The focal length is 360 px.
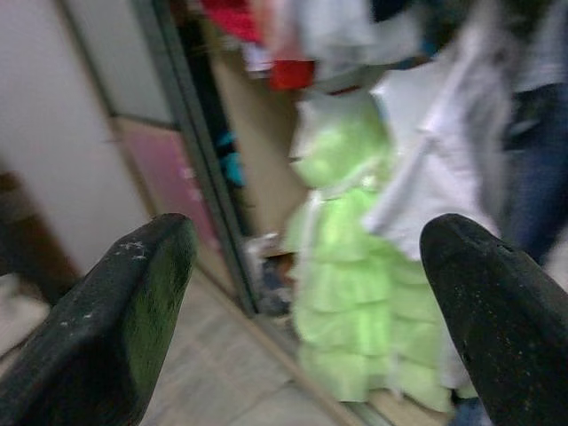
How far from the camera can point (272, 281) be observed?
43.06 inches

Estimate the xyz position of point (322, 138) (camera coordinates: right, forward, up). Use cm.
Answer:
(6.8, 66.3, 13.8)

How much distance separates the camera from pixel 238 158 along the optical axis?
3.347 ft

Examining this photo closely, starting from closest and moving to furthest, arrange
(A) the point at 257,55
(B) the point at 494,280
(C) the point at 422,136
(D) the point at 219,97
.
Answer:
(B) the point at 494,280 < (C) the point at 422,136 < (A) the point at 257,55 < (D) the point at 219,97

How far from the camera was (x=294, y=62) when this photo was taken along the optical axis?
52.7 centimetres

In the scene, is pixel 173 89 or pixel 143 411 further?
pixel 173 89

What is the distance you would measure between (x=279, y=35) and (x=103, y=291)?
1.610 ft

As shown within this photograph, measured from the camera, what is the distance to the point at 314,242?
29.05 inches

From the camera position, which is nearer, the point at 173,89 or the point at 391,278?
the point at 391,278

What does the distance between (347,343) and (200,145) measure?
0.602 m

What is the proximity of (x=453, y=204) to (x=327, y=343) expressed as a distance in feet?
1.448

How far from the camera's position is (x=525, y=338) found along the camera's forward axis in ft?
0.198

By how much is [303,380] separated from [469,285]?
1.037 m

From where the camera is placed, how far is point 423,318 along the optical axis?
2.111 ft

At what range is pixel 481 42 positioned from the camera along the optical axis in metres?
0.436

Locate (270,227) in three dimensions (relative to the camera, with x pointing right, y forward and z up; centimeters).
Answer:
(-4.6, 110.2, -4.5)

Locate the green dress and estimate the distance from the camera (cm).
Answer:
(355, 294), 73.3 cm

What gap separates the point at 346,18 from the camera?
462mm
